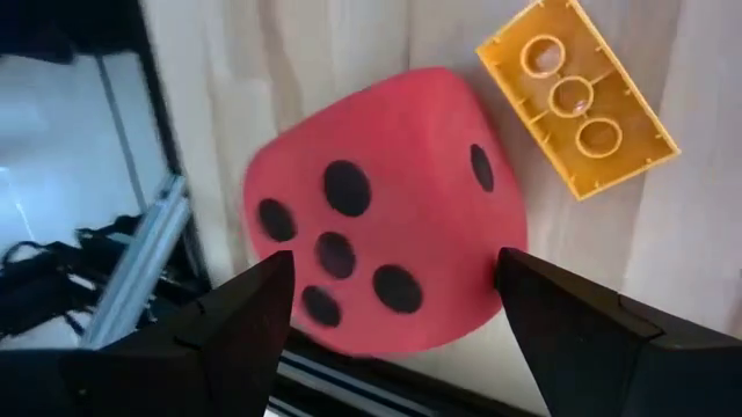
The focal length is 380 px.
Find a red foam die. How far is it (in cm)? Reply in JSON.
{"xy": [383, 232], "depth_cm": 10.6}
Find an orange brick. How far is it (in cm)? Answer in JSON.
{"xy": [576, 110], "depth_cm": 12.0}
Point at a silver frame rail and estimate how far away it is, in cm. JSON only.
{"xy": [128, 289], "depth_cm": 25.6}
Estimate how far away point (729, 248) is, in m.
0.130
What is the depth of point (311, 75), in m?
0.190
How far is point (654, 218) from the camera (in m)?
0.138
